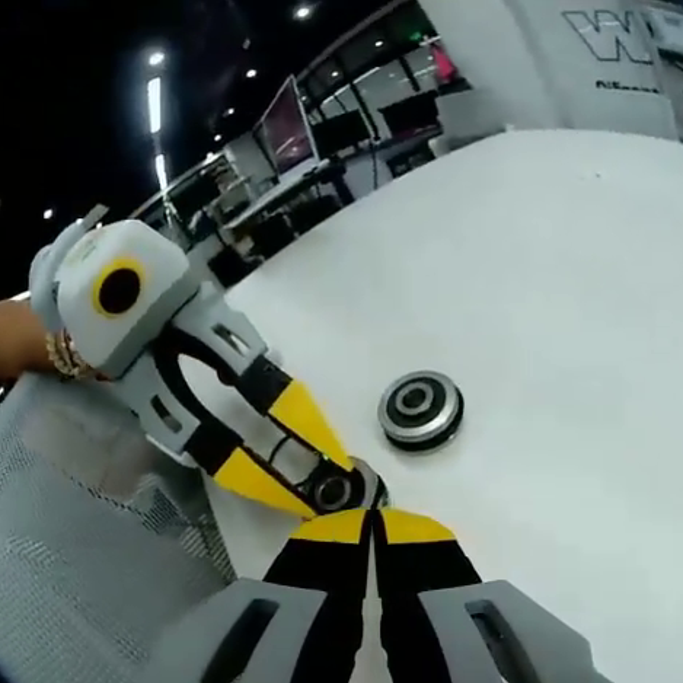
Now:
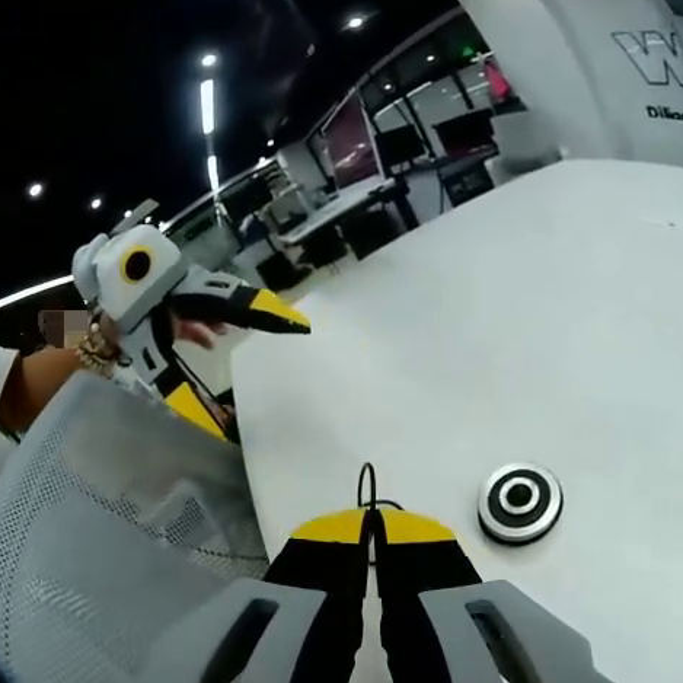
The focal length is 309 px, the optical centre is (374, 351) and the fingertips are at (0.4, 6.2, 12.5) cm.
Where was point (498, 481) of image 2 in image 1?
[396, 389]
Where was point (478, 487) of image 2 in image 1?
[379, 398]
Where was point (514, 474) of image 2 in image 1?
[411, 381]
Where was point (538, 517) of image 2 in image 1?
[433, 417]
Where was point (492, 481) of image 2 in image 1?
[392, 390]
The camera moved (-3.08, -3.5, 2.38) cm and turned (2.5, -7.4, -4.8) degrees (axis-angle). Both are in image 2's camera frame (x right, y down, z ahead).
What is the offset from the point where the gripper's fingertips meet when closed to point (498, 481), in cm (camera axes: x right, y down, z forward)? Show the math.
Same point in image 1: (396, 389)
Lens distortion: too large to triangulate
Depth by eye ≈ 13.3 cm
Right of the camera ≈ 6.1 cm
Down from the camera ≈ 6.3 cm
From the fingertips = (right, down, depth) − fingertips = (6.1, 6.3, 13.3) − (0.4, 6.2, 12.5) = (5.7, 0.1, 0.8) cm
Between the fingers? no
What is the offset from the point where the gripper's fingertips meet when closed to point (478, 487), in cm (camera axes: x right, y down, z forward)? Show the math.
Same point in image 1: (379, 398)
Lens distortion: too large to triangulate
Depth by eye ≈ 15.3 cm
Right of the camera ≈ 5.8 cm
Down from the camera ≈ 7.5 cm
From the fingertips = (right, down, depth) − fingertips = (5.8, 7.5, 15.3) − (0.4, 6.2, 12.5) = (5.4, 1.3, 2.8) cm
Between the fingers? no
